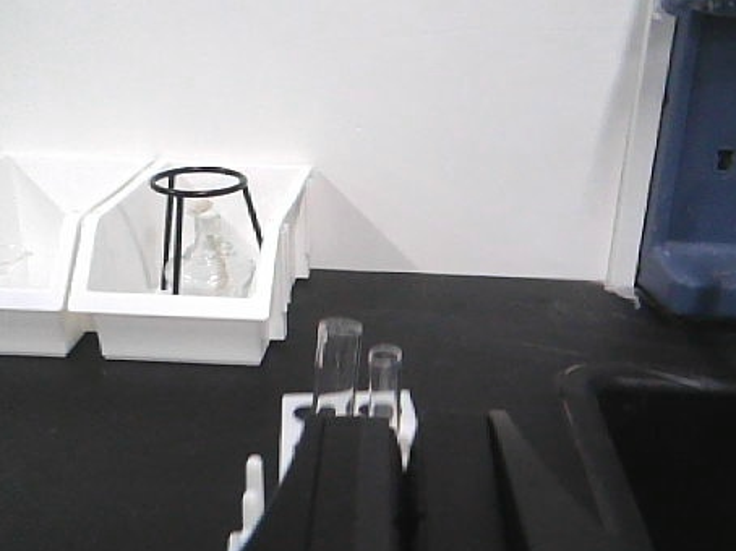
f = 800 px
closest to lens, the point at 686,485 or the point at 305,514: The point at 305,514
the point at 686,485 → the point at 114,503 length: 451 mm
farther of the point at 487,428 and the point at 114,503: The point at 114,503
